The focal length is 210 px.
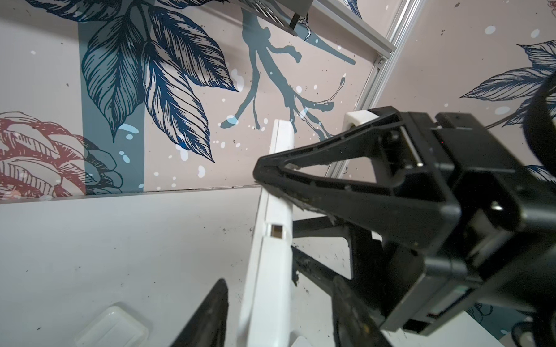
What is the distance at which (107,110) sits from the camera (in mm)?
346

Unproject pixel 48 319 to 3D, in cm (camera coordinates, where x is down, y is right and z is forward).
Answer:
(13.7, -23.0, 21.4)

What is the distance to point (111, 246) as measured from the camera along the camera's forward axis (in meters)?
0.296

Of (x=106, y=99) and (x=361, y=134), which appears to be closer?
(x=361, y=134)

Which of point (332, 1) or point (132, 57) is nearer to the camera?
point (132, 57)

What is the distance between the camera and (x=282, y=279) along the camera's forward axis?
7.5cm

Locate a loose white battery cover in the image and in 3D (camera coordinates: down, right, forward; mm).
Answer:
[111, 334], at (154, -170, 219)

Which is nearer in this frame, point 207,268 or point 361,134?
point 361,134

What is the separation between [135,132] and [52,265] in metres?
0.217

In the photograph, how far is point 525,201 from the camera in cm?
6.1

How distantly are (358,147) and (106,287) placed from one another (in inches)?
12.53

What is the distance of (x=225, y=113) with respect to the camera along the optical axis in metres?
0.457

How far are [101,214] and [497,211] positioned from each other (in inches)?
17.35

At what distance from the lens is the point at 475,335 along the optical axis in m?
0.379

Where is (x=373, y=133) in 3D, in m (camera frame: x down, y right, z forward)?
(-0.019, 0.049, 0.106)

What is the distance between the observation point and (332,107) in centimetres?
61.3

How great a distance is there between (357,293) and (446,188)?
0.257 feet

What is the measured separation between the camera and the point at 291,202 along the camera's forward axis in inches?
3.94
